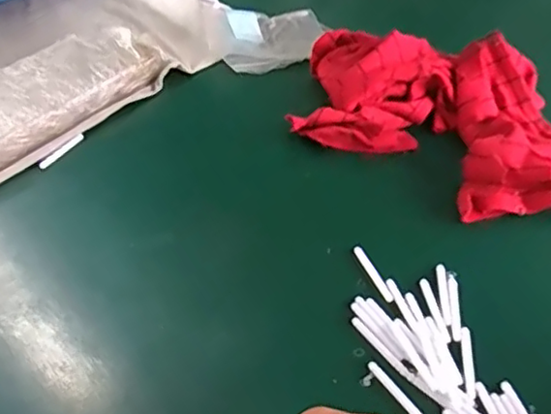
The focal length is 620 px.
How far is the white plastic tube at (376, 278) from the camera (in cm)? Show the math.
Opposite edges: (355, 246), (392, 302)
Physical size ~ 5.7 cm
Size in the image = sqrt((392 - 355)**2 + (302 - 246)**2) = 67 px
Distance from the camera = focal length * physical size / size in the image = 620 * 5.7 / 67 = 52.7 cm
